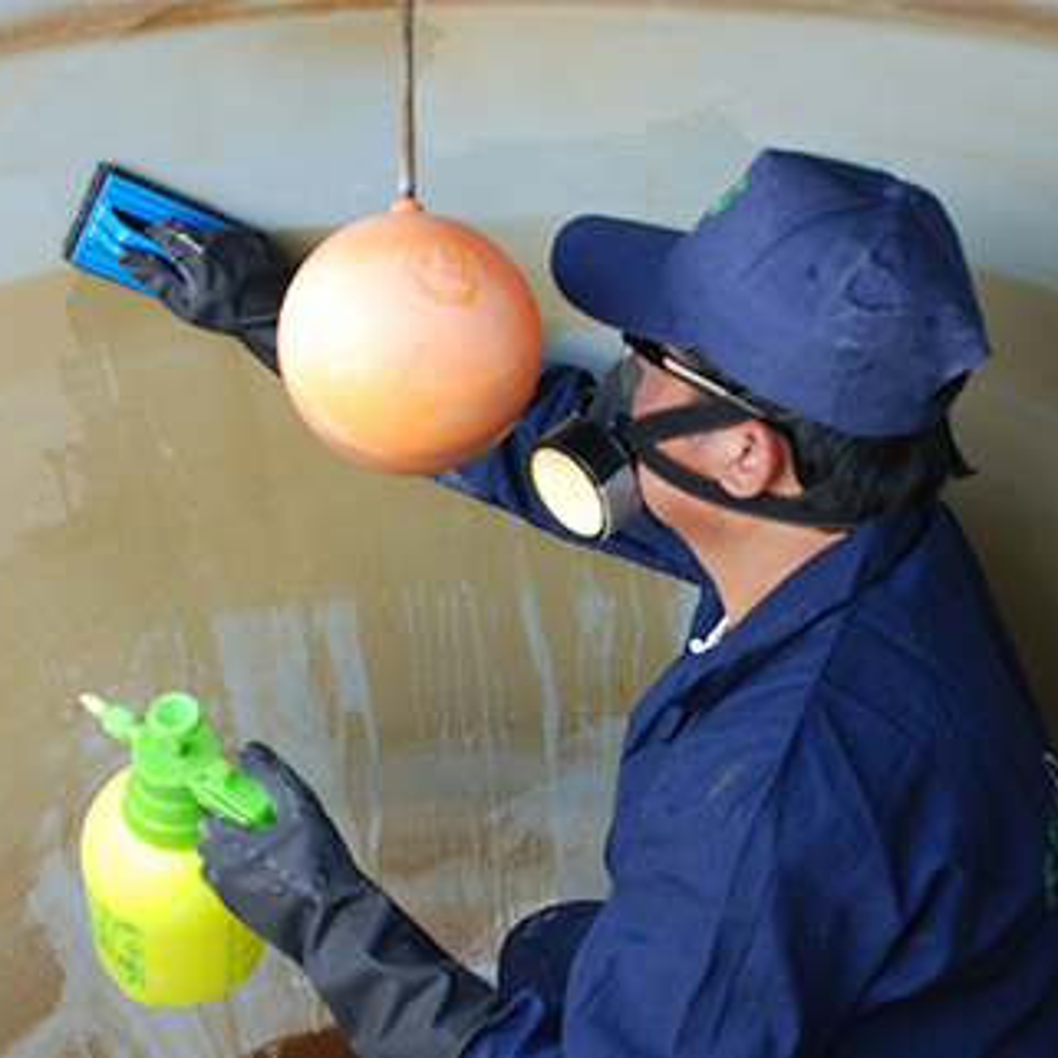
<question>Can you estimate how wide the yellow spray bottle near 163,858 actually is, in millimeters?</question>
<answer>130 millimeters</answer>
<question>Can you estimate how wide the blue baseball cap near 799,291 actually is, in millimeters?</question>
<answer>154 millimeters</answer>
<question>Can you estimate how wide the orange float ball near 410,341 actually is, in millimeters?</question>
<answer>156 millimeters</answer>
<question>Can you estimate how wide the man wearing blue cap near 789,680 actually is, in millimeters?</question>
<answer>497 millimeters</answer>
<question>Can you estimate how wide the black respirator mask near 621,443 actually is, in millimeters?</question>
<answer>112 millimeters</answer>
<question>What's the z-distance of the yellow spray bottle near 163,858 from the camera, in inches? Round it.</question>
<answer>61 inches</answer>
